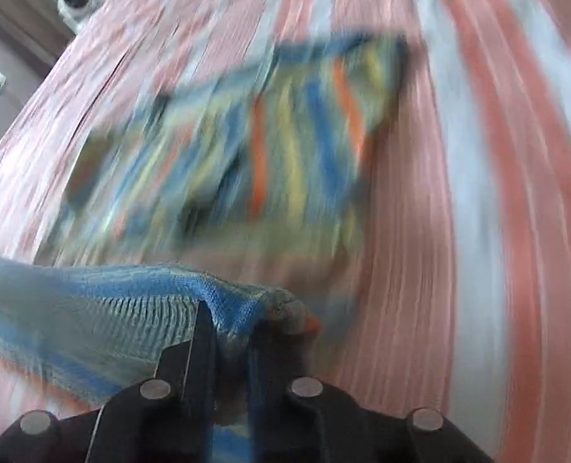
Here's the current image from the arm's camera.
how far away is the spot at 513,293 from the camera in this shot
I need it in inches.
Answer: 6.0 in
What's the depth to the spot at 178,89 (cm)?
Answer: 43.3 cm
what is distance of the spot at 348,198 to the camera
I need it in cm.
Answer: 22.2 cm
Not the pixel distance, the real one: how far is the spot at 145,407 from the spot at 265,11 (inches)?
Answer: 19.1 in
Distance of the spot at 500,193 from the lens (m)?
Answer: 0.177 m
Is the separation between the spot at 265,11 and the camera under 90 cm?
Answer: yes
